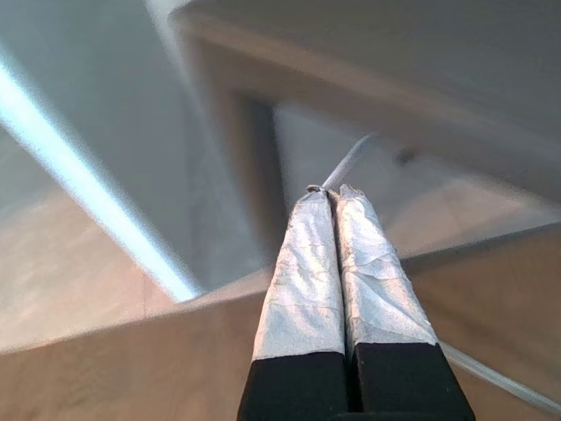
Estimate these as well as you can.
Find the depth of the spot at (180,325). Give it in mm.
Estimated at 797mm.
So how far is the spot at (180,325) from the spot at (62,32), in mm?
Around 511mm.
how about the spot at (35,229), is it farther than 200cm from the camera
no
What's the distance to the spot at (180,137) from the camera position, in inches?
About 38.8in from the camera.
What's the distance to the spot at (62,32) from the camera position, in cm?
Estimated at 49.5cm.
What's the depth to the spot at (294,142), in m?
The camera is 1.017m from the spot at (294,142).
